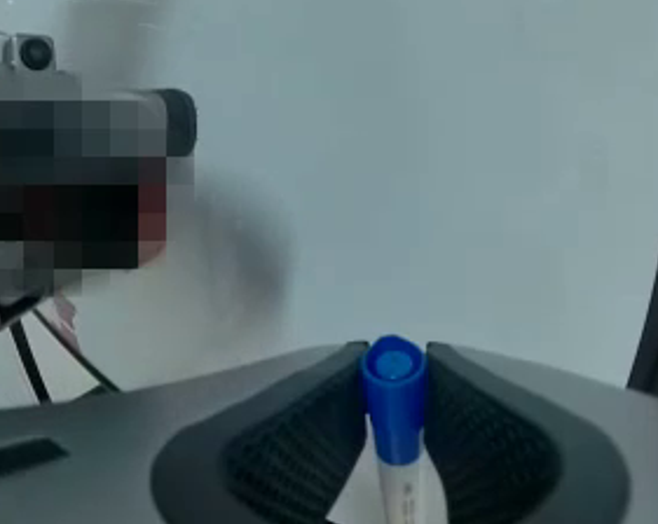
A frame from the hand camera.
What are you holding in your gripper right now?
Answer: I am holding a marker or pen with a blue cap and a white body.
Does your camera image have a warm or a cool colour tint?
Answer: Cool, slightly blue-green
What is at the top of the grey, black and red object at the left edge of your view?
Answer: A small part with a round, dark lens
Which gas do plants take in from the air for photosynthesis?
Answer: Carbon dioxide
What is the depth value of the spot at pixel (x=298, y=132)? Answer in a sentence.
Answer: Its depth is about 17.5 centimetres.
